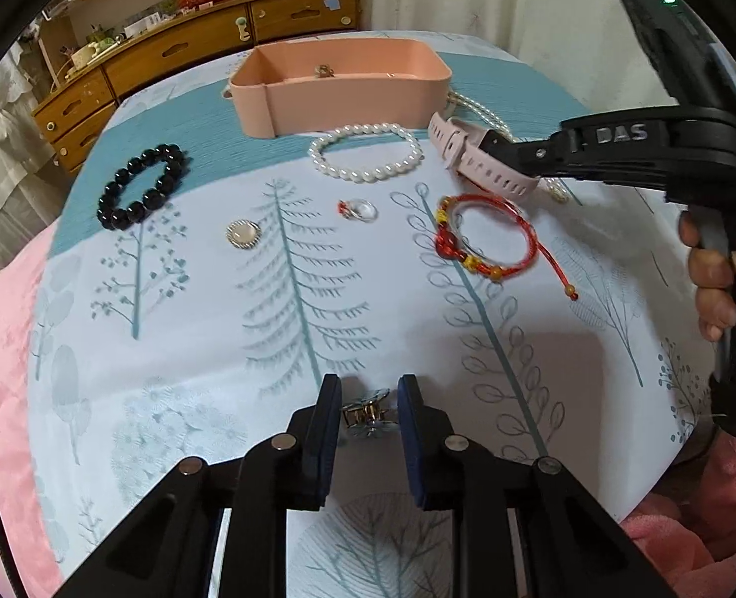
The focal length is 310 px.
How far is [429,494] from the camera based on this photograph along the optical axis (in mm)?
64

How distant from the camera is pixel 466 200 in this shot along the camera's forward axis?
181mm

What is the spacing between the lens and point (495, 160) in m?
0.136

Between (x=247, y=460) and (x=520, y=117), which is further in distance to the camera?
(x=520, y=117)

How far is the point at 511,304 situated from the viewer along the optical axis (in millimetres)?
149

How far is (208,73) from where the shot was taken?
304 mm

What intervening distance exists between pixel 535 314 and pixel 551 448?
0.070m

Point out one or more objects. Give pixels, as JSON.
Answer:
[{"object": "pearl bracelet", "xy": [366, 150]}]

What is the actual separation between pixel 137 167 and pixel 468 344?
11.57 inches

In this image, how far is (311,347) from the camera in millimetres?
138

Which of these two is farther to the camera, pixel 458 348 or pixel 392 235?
pixel 392 235

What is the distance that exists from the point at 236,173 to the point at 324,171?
6.5cm

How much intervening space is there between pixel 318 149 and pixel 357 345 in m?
0.144

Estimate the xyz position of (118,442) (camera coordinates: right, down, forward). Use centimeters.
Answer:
(-13.3, 7.5, 10.9)

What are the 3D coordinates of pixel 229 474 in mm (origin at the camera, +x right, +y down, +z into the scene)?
(-38, 48, 68)

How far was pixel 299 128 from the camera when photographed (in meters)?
0.208

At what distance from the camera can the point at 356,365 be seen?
0.441 feet

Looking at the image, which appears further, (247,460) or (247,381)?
(247,381)
